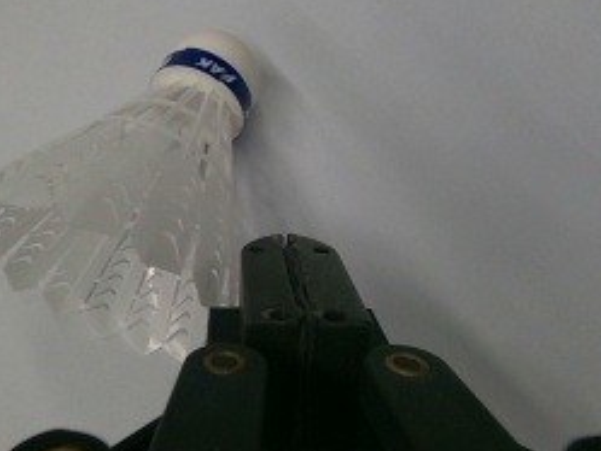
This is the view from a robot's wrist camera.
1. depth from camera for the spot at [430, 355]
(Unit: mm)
74
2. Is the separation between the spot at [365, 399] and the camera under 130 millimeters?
Yes.
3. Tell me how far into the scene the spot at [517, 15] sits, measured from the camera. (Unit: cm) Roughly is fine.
15
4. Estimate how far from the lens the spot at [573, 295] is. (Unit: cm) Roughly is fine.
12
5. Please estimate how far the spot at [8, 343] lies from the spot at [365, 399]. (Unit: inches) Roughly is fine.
4
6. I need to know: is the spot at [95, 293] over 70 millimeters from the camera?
Yes.
